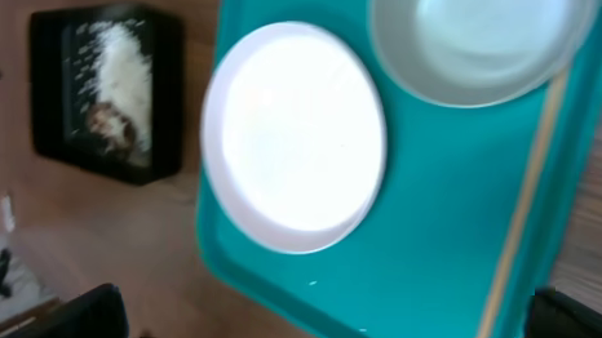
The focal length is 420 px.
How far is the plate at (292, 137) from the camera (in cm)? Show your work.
Real size ≈ 19.1 cm
Opposite edges: (294, 22), (294, 253)
Size in pixels = 253 - 22 = 231 px
Depth = focal length * real size / size in pixels = 420 * 19.1 / 231 = 34.7 cm
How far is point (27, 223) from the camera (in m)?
0.685
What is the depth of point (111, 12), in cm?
48.5
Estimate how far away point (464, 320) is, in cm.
29.1
